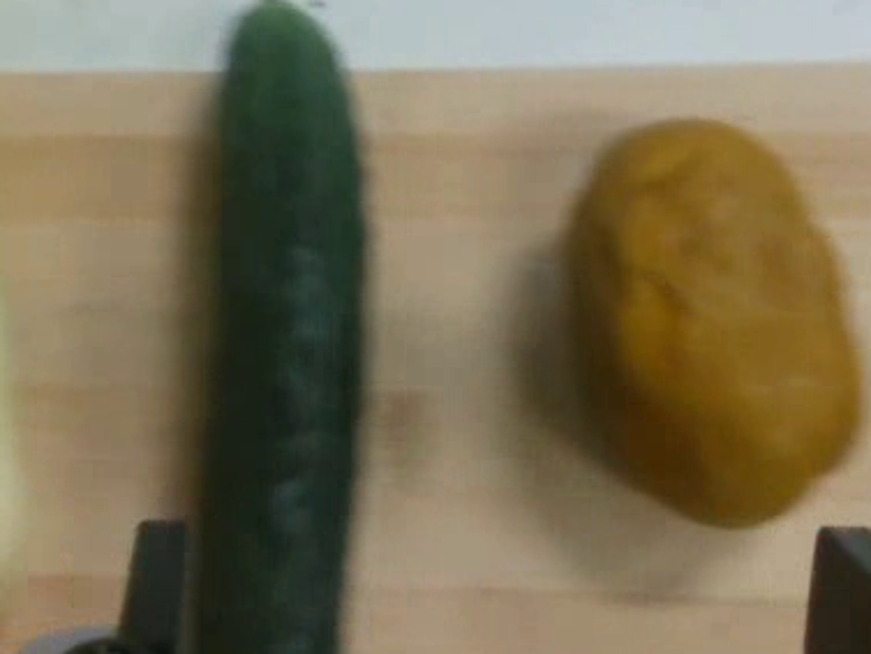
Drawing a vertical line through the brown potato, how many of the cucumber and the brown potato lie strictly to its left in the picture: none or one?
One

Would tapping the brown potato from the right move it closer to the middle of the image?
Yes

